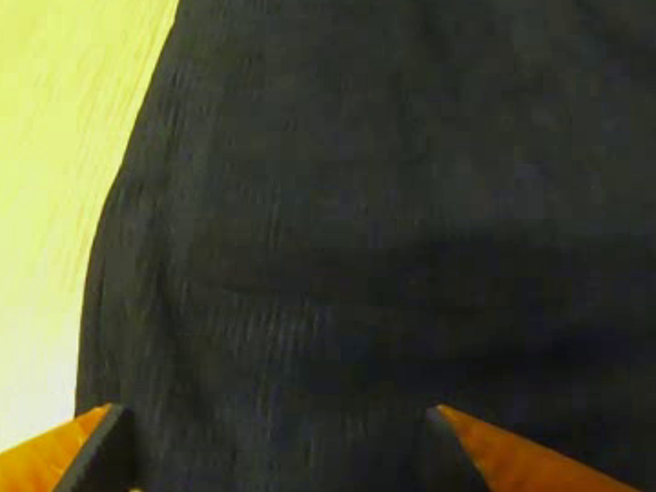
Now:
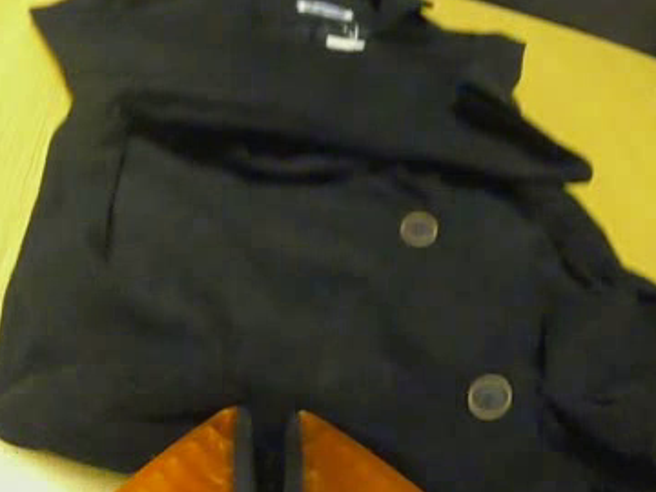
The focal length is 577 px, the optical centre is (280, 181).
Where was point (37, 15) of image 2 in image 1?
out of view
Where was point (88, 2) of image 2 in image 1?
out of view
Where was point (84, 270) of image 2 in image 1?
out of view
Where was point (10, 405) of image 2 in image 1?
[187, 37]
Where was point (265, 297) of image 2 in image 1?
out of view
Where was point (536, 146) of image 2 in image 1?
out of view
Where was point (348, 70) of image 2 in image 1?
out of view
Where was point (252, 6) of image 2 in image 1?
out of view
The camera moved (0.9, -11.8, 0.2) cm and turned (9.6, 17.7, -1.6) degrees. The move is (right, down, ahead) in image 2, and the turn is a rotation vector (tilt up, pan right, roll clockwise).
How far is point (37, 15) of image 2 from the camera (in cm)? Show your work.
In image 1: out of view, so can't triangulate
Estimated depth ≈ 36.3 cm
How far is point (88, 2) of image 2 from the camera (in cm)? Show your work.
In image 1: out of view, so can't triangulate
Estimated depth ≈ 38.1 cm
